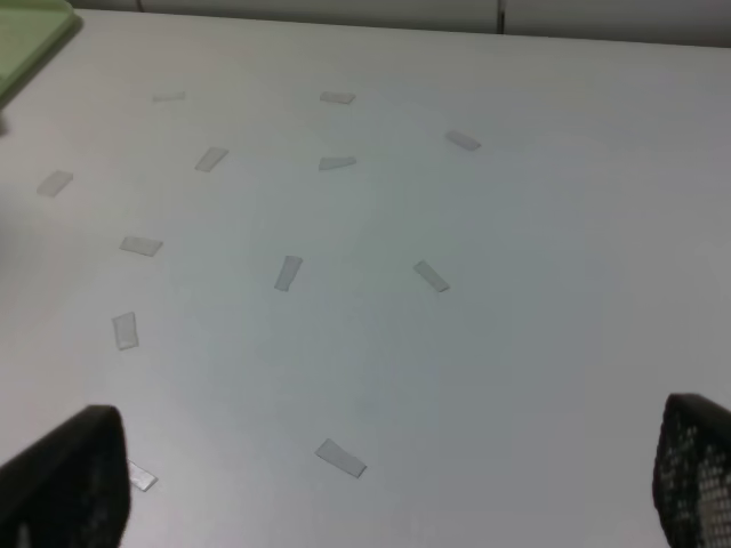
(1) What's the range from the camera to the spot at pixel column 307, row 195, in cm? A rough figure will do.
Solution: ~54 cm
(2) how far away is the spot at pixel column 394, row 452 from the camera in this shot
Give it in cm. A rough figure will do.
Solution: ~39 cm
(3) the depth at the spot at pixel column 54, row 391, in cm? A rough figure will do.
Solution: ~44 cm
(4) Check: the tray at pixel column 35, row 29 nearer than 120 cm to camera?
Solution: yes
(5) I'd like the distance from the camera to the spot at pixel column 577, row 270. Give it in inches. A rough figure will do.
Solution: ~18 in
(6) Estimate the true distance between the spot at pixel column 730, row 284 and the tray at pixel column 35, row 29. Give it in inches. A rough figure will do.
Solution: ~28 in
